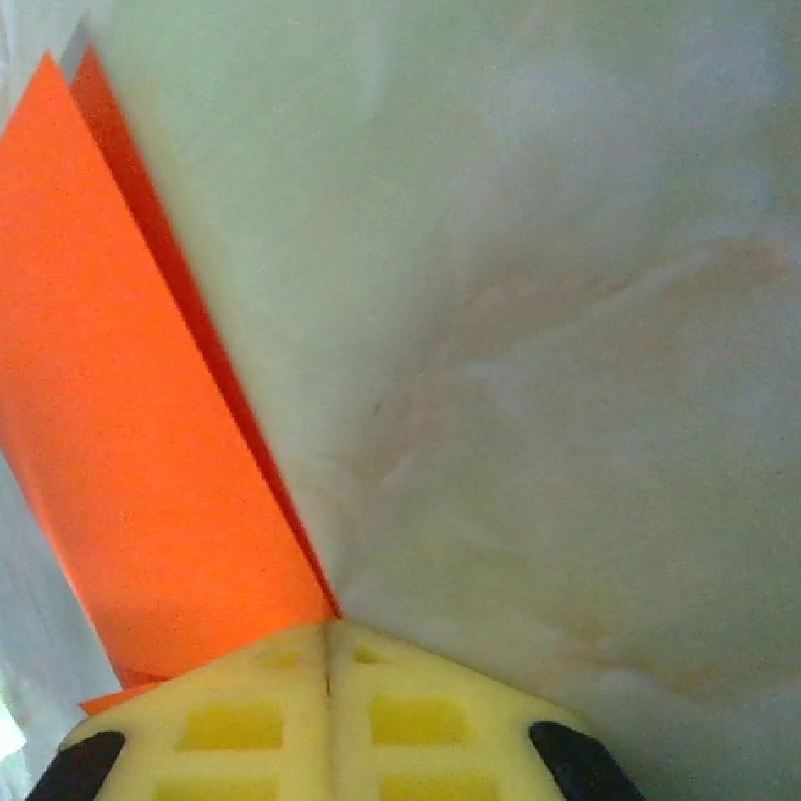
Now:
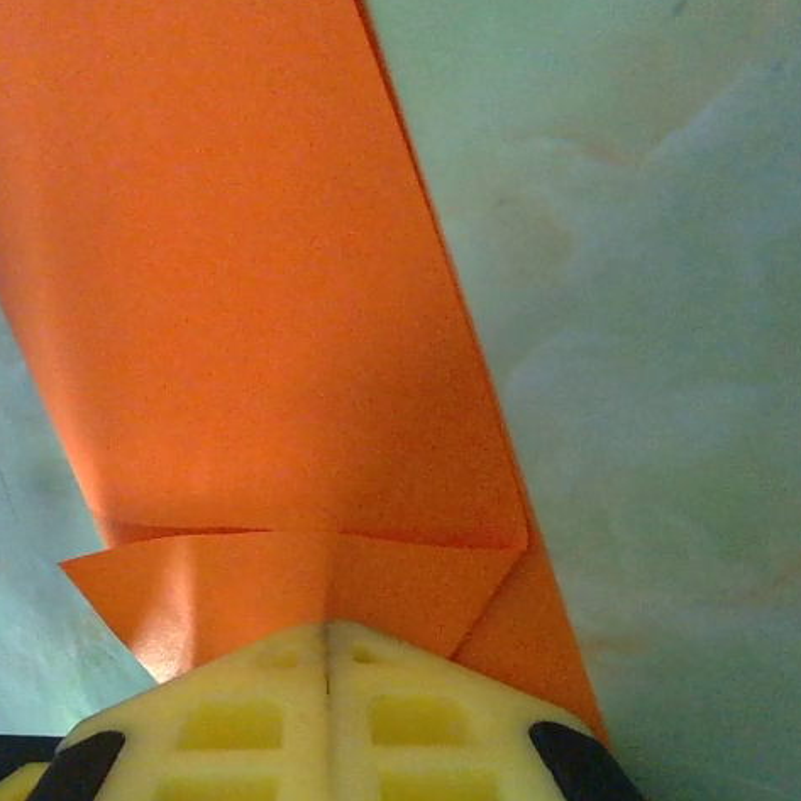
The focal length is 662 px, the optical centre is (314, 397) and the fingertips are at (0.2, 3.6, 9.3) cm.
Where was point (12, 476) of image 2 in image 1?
[47, 609]
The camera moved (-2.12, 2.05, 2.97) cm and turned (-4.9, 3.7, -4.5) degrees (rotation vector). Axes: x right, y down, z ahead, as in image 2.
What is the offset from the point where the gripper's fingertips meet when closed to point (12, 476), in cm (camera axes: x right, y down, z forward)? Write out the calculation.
Match in image 1: (47, 609)
Lens distortion: small
With the camera's turn undone = (47, 609) rotated by (4.9, -3.7, 4.5) degrees = (-11, 530)
Shift in y = 530 - 476 = 54 px
Pixels from centre = 530 - 397 = 133 px
Depth = (focal length · move down - pixels from centre · move ahead) / shift = (662 · 2.05 - 133 · 2.97) / 54 = (1357.1 - 395.01) / 54 = 962.09 / 54 = 17.8 cm
Right of the camera = (x - centre x) · depth / focal length = (12 - 314) · 17.8 / 662 = -8.1 cm
Down from the camera = (y - centre y) · depth / focal length = (476 - 397) · 17.8 / 662 = 2.1 cm
From the fingertips = (right, down, depth) - fingertips = (-8.1, 2.1, 17.8) - (0.2, 3.6, 9.3) = (-8.3, -1.5, 8.5) cm
Between the fingers? no
